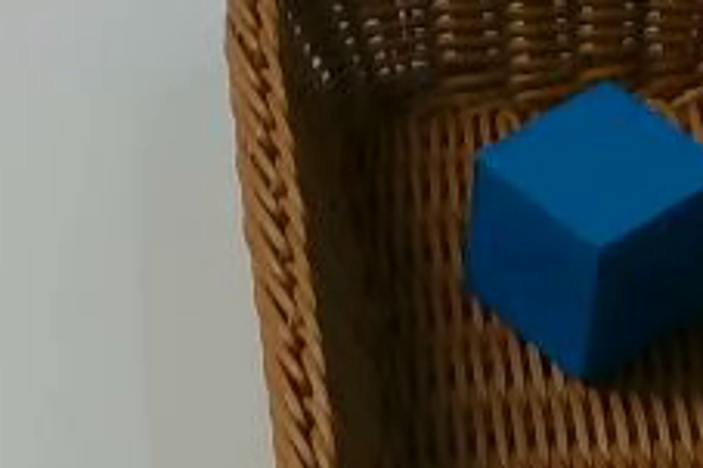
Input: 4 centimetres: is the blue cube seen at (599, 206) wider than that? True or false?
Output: True
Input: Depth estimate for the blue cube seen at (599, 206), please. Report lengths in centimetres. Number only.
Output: 49.0
